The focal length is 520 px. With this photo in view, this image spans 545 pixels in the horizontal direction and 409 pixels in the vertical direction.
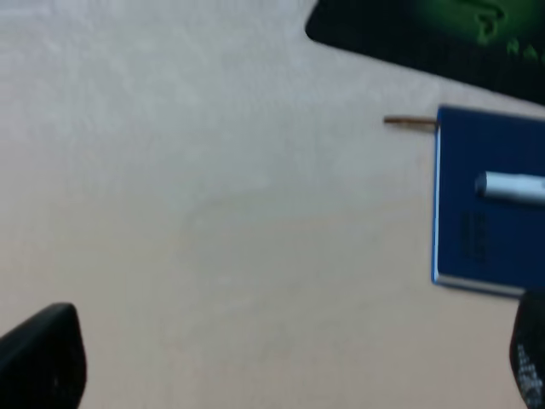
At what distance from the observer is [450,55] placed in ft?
1.53

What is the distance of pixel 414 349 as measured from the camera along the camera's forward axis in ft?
1.12

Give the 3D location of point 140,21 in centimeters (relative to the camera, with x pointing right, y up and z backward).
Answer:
(-12.3, 16.8, -48.7)

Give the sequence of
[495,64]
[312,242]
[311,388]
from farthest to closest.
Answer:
[495,64] → [312,242] → [311,388]

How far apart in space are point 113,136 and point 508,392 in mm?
340

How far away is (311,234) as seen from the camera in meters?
0.38

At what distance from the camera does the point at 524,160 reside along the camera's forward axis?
0.40 meters

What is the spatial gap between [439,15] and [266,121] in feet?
0.67

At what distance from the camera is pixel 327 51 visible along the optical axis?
0.47 meters

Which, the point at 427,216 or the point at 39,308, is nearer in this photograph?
the point at 39,308

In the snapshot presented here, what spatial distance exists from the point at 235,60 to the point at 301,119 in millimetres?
88

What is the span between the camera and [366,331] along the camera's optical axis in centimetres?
34.7

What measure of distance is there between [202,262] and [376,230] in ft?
0.43

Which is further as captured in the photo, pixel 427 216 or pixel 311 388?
pixel 427 216

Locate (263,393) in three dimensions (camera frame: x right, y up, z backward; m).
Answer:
(-0.005, -0.120, -0.328)

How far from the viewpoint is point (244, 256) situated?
37.3 centimetres

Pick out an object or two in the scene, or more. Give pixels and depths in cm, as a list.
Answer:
- notebook (477,247): 36.3 cm

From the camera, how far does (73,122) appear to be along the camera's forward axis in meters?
0.43
